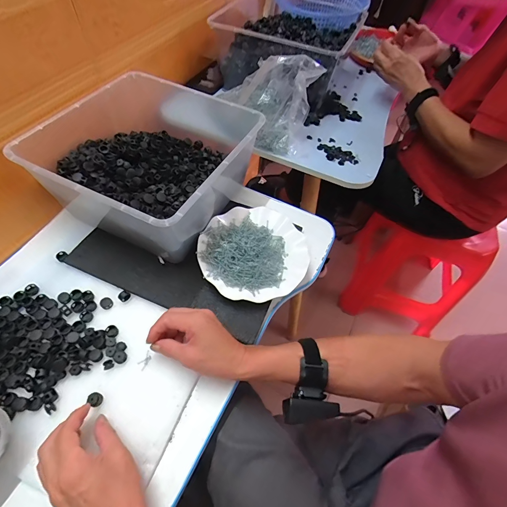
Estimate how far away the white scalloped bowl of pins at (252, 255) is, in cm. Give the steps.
Opposite edges: (196, 257), (309, 257)
Physical size: about 19.3 cm
Size in pixels = 309 - 196 = 113 px
Focal length: about 310 px
Depth = focal length * physical size / size in pixels = 310 * 19.3 / 113 = 52.9 cm
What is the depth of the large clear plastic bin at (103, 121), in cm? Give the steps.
Opposite edges: (9, 142), (201, 231)
Physical size: about 37.7 cm
Size in pixels = sqrt((201 - 9)^2 + (231 - 142)^2) = 212 px
Depth = focal length * physical size / size in pixels = 310 * 37.7 / 212 = 55.1 cm
